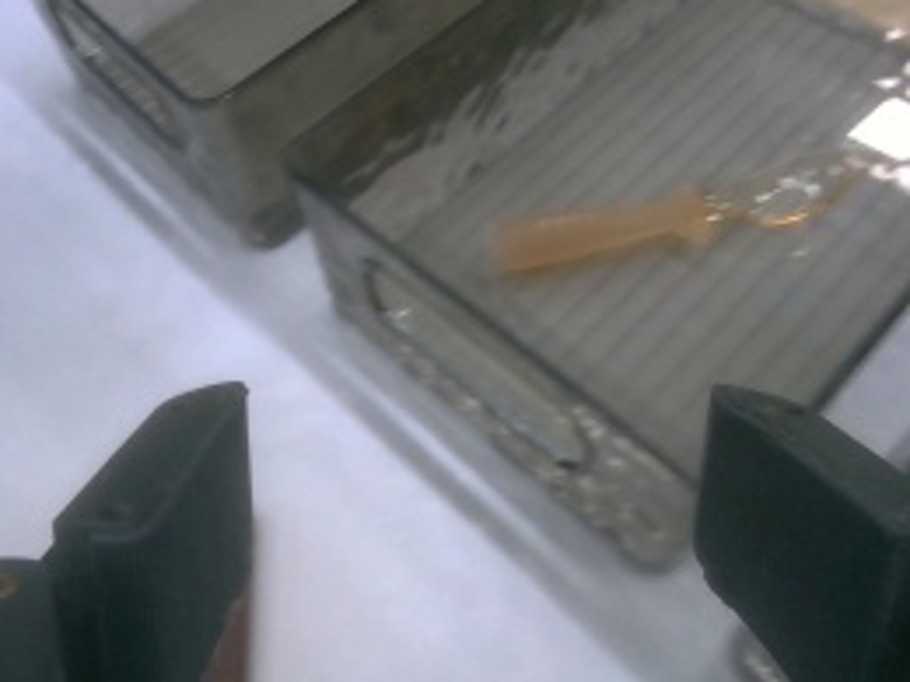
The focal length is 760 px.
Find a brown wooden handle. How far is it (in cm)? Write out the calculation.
Position in the image: (547, 239)
Edges: (500, 247), (711, 213)
Apparent size = sqrt((711 - 500)^2 + (247 - 213)^2) = 214 px
True size: about 7.7 cm
Depth = focal length * true size / apparent size = 760 * 7.7 / 214 = 27.3 cm
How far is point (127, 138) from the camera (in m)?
0.333
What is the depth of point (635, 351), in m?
0.262
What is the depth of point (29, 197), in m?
0.321
